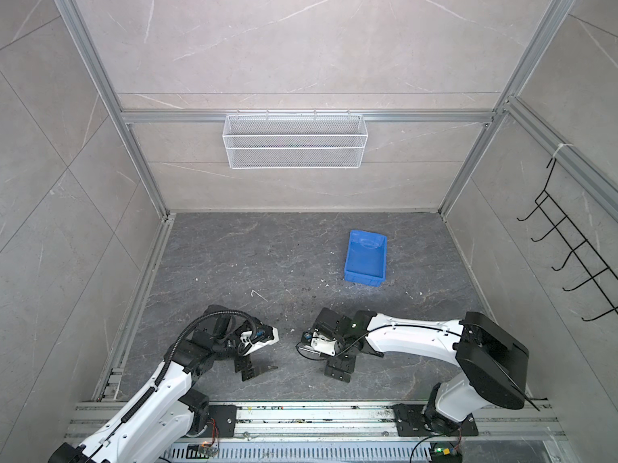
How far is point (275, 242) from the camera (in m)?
1.132
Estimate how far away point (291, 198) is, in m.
1.219
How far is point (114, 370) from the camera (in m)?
0.857
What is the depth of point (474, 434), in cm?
73.1
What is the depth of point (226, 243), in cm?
113.3
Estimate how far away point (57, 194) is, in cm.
71.0
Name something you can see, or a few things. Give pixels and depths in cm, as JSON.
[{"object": "aluminium mounting rail", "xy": [294, 422], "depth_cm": 76.1}, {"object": "blue plastic bin", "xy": [366, 252], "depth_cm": 109.9}, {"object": "white wire mesh basket", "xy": [248, 146], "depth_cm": 95.9}, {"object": "black wire hook rack", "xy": [582, 262], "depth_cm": 68.0}, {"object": "perforated cable tray", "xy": [473, 451], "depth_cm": 71.0}]
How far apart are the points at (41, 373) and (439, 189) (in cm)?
138.4
